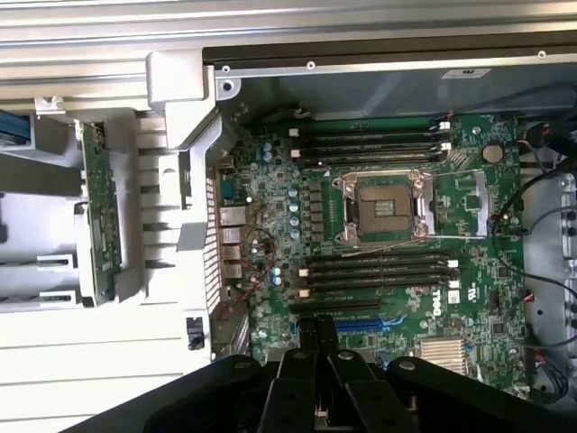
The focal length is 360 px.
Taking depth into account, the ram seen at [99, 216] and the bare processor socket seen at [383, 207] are 26.8 centimeters apart.
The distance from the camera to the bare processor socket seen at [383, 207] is 35.8 centimeters.
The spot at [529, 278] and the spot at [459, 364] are 11.6 centimeters apart.
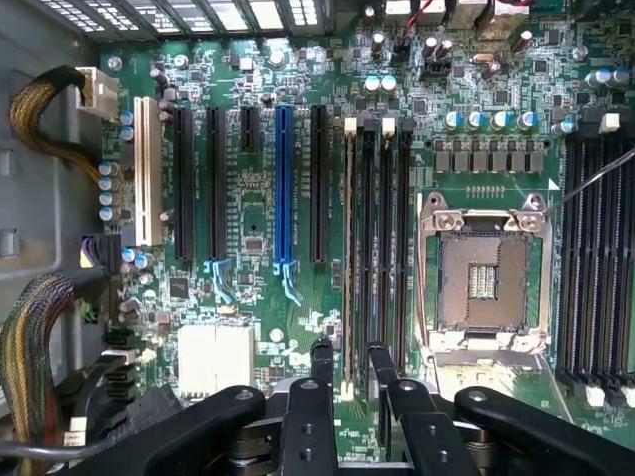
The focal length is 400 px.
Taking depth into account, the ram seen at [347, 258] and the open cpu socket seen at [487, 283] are 8.2 centimeters apart.
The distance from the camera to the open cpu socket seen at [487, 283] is 22.7 centimeters.
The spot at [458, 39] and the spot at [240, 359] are 22.5 centimeters apart.
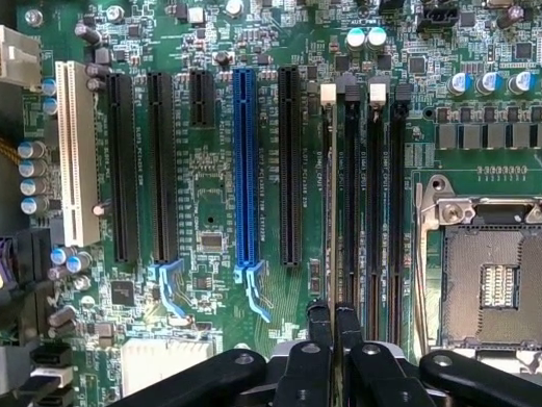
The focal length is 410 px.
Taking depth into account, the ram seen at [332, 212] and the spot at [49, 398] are 17.4 centimeters apart.
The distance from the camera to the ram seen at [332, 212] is 18.6 centimeters.
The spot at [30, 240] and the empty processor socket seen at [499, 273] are 22.1 centimeters apart.
